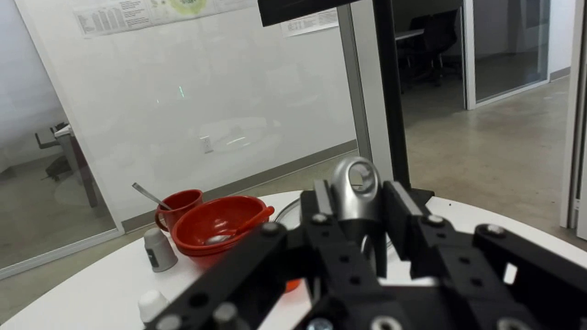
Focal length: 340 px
### Range to the surface at [534, 46]?
14.2 feet.

### At what distance from the camera does the surface at [366, 174] appear?
0.5 feet.

### i need the depth for the surface at [505, 86]
14.2 feet.

### Tell me how far it is between the surface at [534, 46] and the surface at [30, 132].
17.8 feet.

### Would the surface at [351, 57] be farther from the viewpoint than the surface at [30, 132]? (yes/no)
No.

